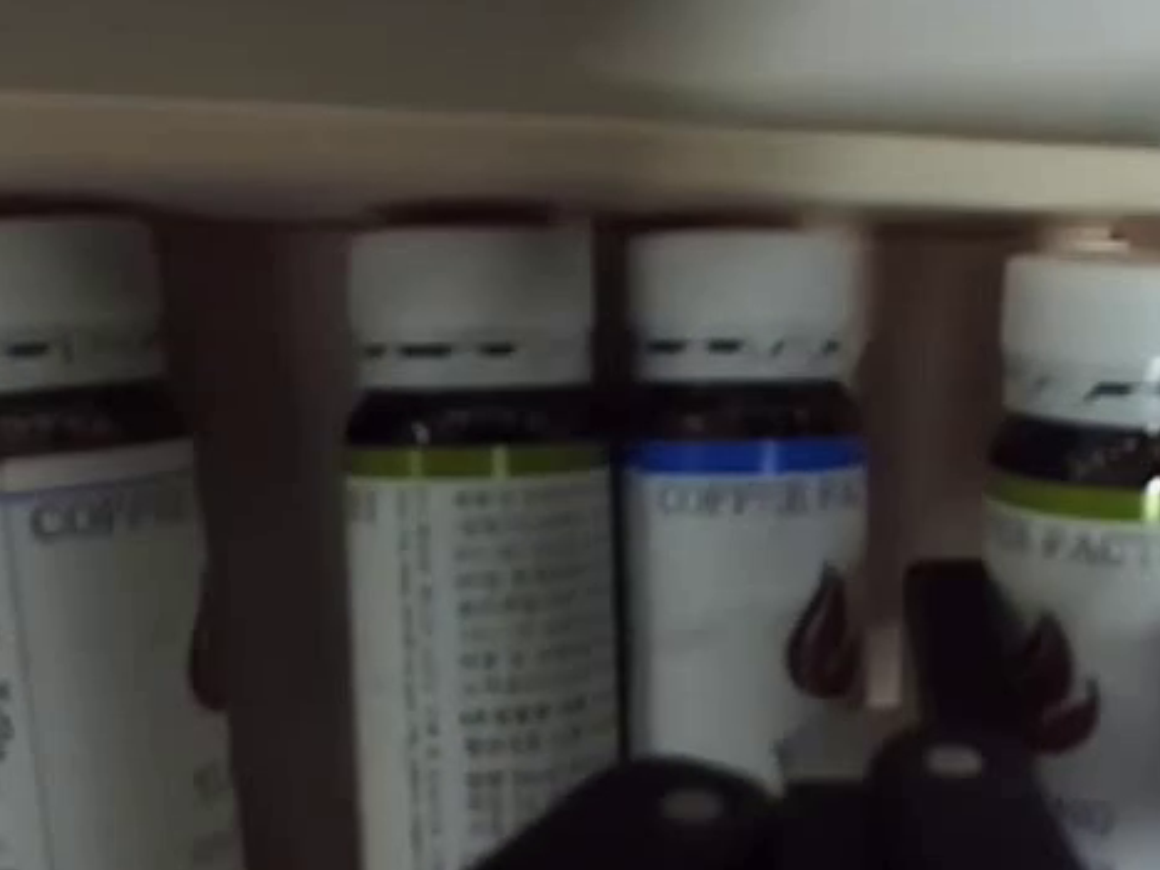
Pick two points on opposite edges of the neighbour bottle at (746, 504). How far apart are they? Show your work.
Physical size ≈ 2.3 cm
Endpoints: (623, 504), (866, 504)
Apparent size = 866 - 623 = 243 px
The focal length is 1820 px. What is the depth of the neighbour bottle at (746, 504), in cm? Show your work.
Distance from the camera = focal length * physical size / apparent size = 1820 * 2.3 / 243 = 17.2 cm
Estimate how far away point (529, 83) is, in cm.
17.9
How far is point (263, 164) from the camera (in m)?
0.147
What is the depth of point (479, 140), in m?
0.152
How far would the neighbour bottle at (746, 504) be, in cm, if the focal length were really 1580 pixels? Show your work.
Distance from the camera = focal length * physical size / apparent size = 1580 * 2.3 / 243 = 15.0 cm
